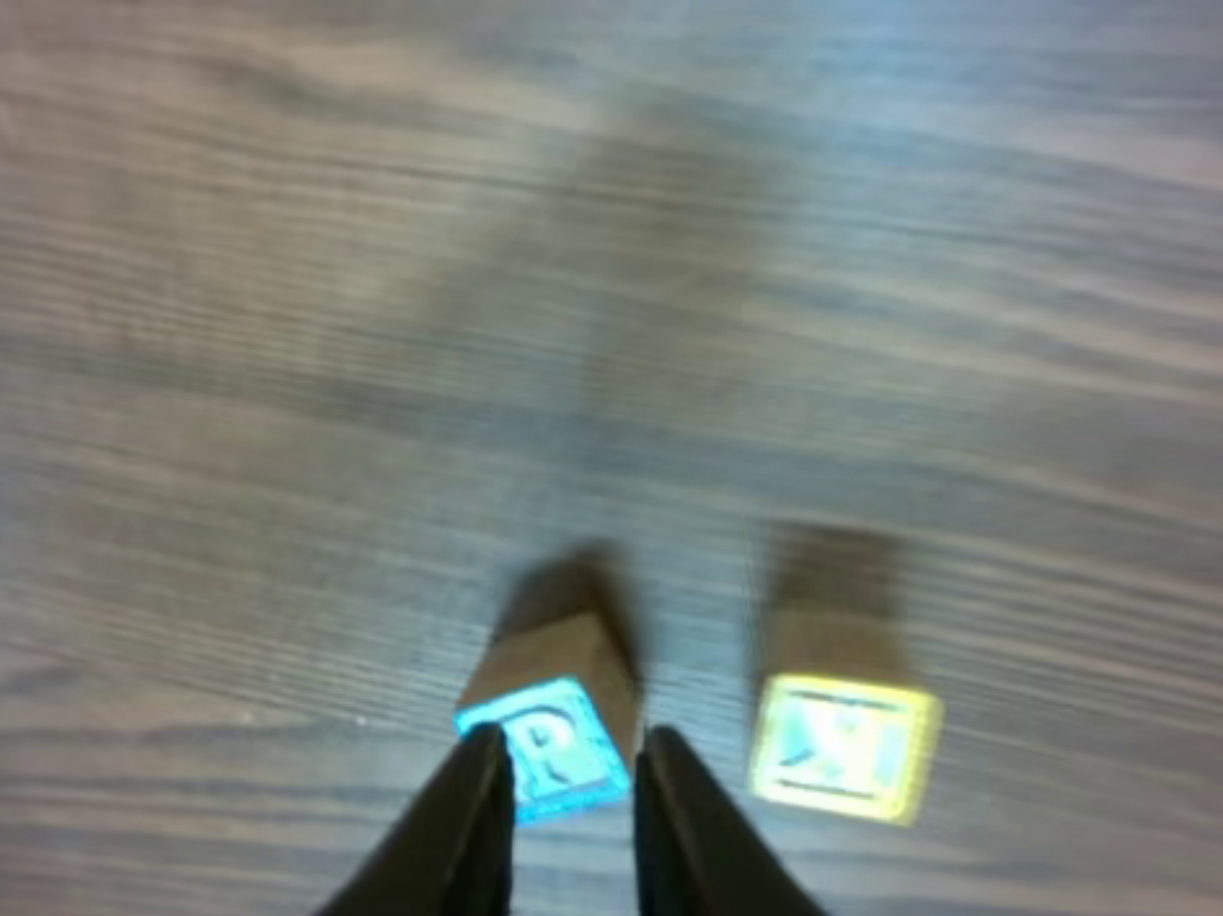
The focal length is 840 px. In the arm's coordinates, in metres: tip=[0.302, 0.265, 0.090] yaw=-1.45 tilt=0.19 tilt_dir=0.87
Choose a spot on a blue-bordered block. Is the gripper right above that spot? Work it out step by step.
Blue-bordered block: at (567, 762)
Spot straight below the gripper: (629, 495)
Error right in the image ≈ -0.009 m
Error up in the image ≈ -0.045 m
Image right, in the arm's axes = (cos(yaw), sin(yaw)) = (cos(-1.45), sin(-1.45)) = (0.121, -0.993)
Image up, in the arm's axes = (-sin(yaw), cos(yaw)) = (0.993, 0.121)
Move = error right × image right + error up × image up = -0.009 × (0.121, -0.993) + (-0.045) × (0.993, 0.121) = (-0.046, 0.003) m
Target = tip + move = (0.302, 0.265) + (-0.046, 0.003) = (0.256, 0.268) m
Distance to move = √((-0.046)² + 0.003²) = 0.046 m
Lined up (within 0.02 m)? 0.046 ≥ 0.02, so no
